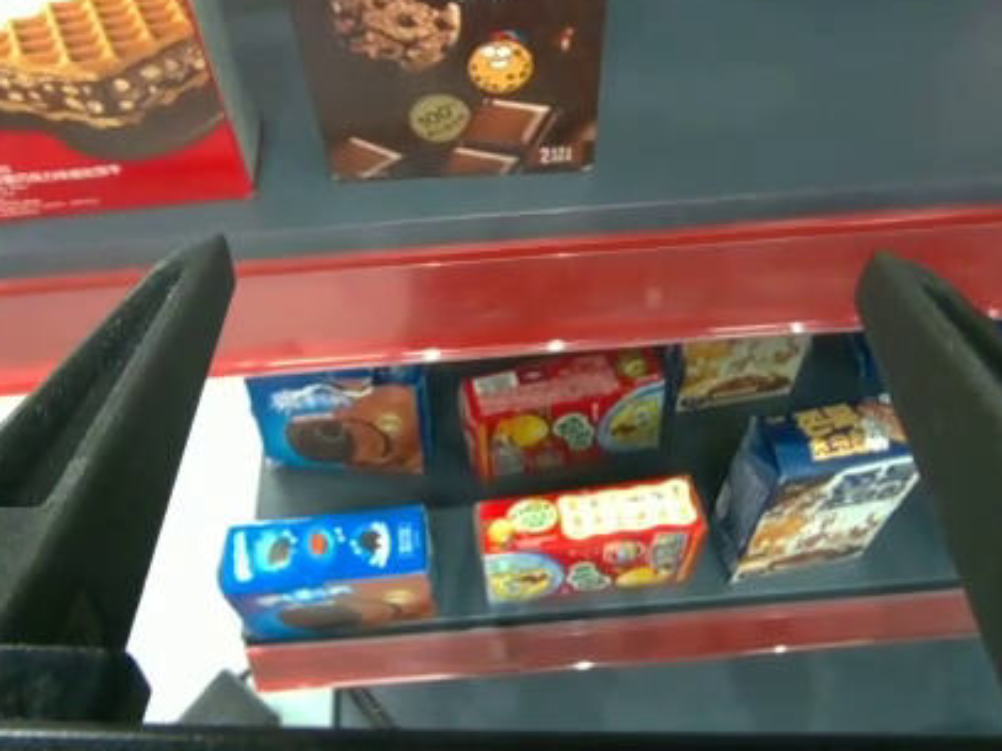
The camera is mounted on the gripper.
Question: Looking at this picture, how long is the blue box at <323, 574>? No need to be exact.
Answer: 124 mm

Question: closer one? the wafer box at <45, 70> / the blue box at <323, 574>
Answer: the wafer box

